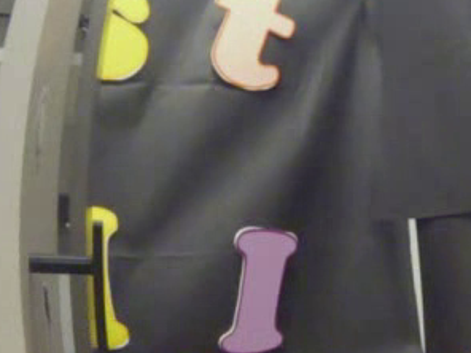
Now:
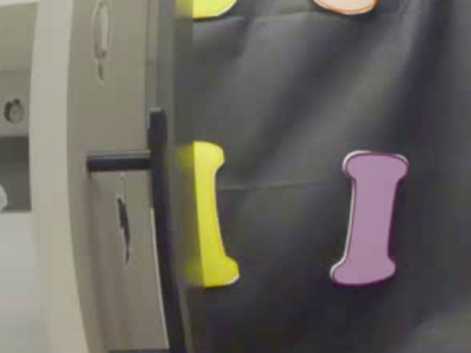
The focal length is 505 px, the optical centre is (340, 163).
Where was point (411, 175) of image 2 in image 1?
[300, 252]
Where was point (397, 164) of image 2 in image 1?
[287, 241]
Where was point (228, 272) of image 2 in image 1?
[120, 336]
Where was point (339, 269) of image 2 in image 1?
[228, 339]
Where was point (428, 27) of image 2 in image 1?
[327, 108]
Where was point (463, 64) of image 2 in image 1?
[356, 144]
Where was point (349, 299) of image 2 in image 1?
out of view
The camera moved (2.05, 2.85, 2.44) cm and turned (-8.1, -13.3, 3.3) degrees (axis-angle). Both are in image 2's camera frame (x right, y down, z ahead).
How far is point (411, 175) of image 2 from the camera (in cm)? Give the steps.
In image 1: (300, 252)
Lens distortion: too large to triangulate
Depth ~ 100.8 cm
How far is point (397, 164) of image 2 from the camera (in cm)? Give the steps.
In image 1: (287, 241)
Lens distortion: too large to triangulate
Depth ~ 99.8 cm
